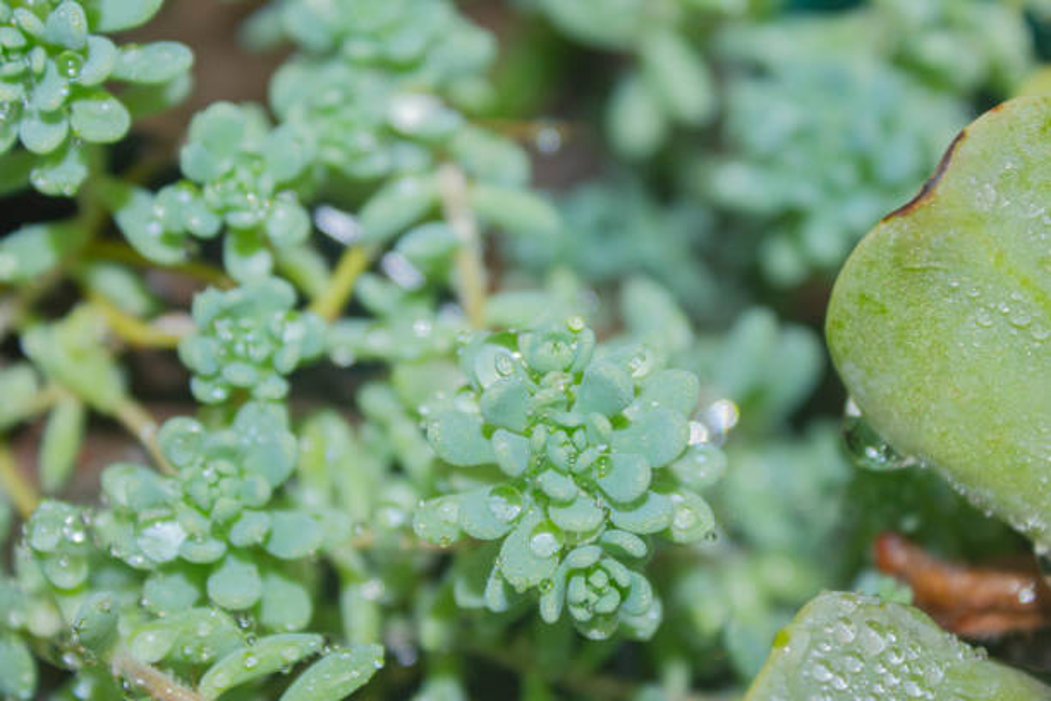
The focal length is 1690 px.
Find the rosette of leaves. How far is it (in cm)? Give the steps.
Pixel: (569, 473)
Opposite edges: (521, 335), (637, 634)
Span in pixels = √((637 − 521)² + (634 − 335)²) = 321 px
Actual span ≈ 2.4 cm
Depth = focal length × actual span / span in pixels = 1690 × 2.4 / 321 = 12.6 cm
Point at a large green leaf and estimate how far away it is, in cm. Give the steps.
Pixel: (964, 318)
Opposite edges: (960, 487), (974, 122)
Span in pixels = √((974 − 960)² + (487 − 122)²) = 365 px
Actual span ≈ 2.8 cm
Depth = focal length × actual span / span in pixels = 1690 × 2.8 / 365 = 13.0 cm
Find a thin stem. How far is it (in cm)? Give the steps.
Pixel: (467, 243)
Opposite edges: (449, 164), (479, 327)
Span in pixels = √((479 − 449)² + (327 − 164)²) = 166 px
Actual span ≈ 1.6 cm
Depth = focal length × actual span / span in pixels = 1690 × 1.6 / 166 = 16.3 cm
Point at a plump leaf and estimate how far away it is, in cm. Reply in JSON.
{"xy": [514, 210], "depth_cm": 16.2}
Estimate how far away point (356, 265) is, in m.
0.16
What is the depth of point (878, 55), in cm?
18.9
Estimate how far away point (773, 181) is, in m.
0.18
